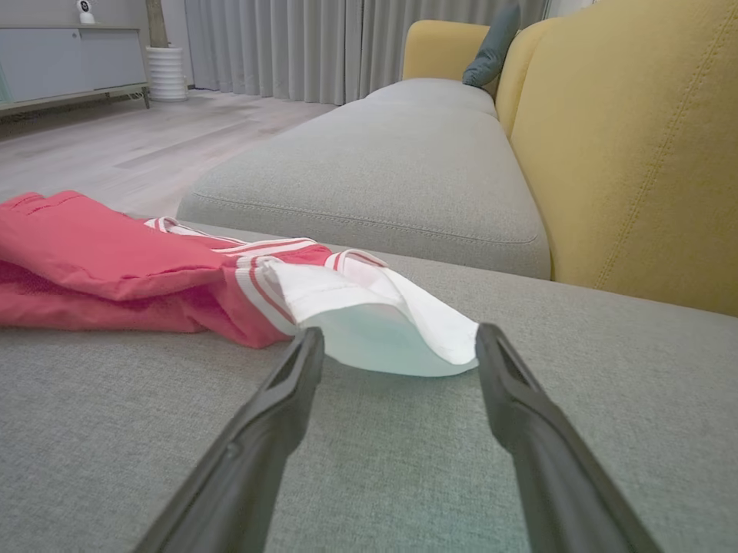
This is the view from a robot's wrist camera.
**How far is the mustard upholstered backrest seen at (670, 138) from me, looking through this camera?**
0.351 metres.

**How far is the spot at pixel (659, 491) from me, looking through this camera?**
0.147 metres.

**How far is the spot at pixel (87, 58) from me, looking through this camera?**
2.339 metres.

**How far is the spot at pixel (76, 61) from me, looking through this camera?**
2.273 metres.

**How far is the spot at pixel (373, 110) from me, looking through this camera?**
1.102 metres.

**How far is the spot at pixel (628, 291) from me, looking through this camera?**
0.417 metres.

